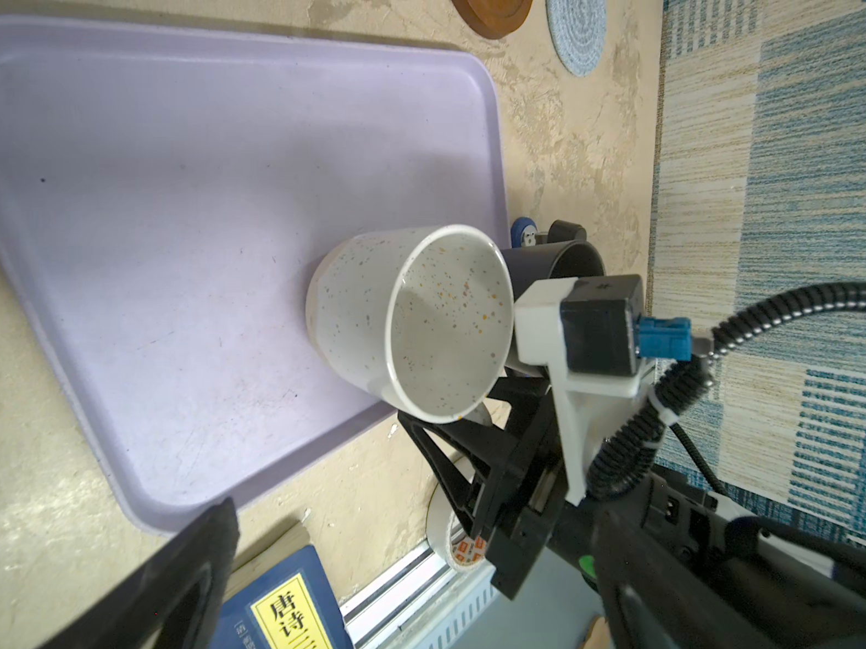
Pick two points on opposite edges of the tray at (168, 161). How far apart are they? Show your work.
Actual span ≈ 31.0 cm
Opposite edges: (23, 305), (489, 76)
Span in the image = √((489 - 23)² + (305 - 76)²) = 519 px
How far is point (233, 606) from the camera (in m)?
0.209
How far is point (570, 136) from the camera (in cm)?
39.8
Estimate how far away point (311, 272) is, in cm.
22.7
